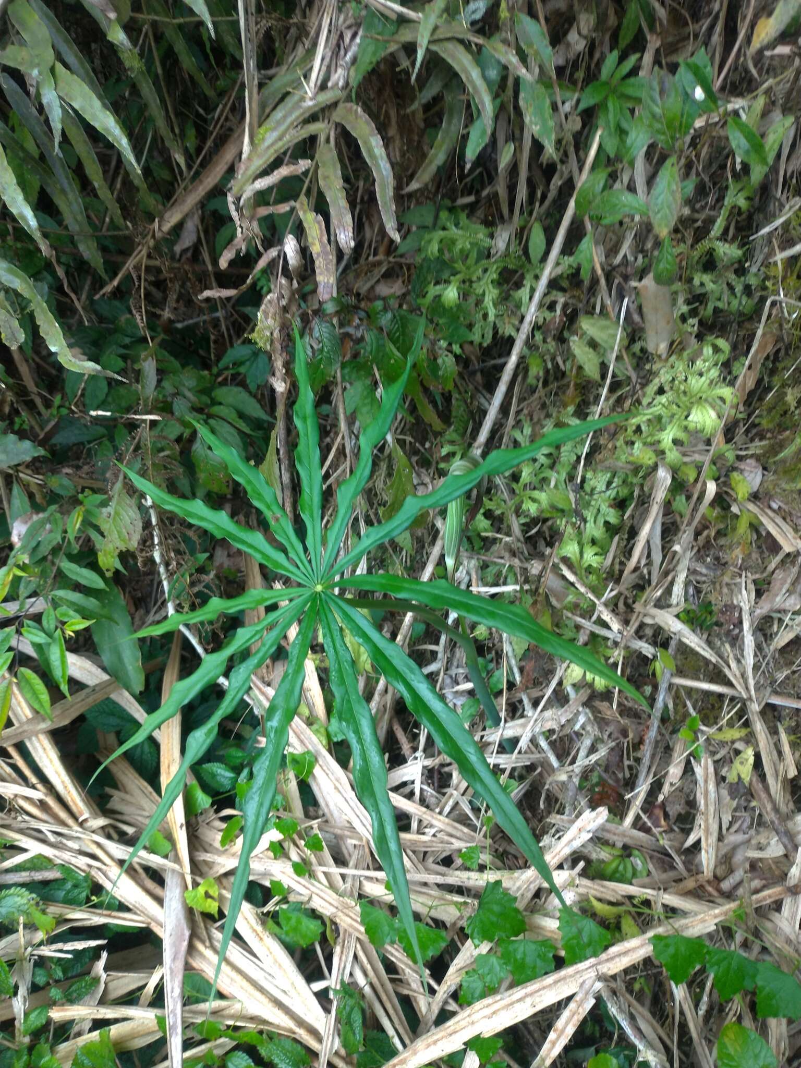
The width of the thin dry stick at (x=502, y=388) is 0.9 cm.
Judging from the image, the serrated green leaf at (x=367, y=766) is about 25.6 cm long.
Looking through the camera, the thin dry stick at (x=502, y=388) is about 86.7 cm away.
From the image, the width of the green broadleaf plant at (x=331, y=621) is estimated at 45.4 cm.
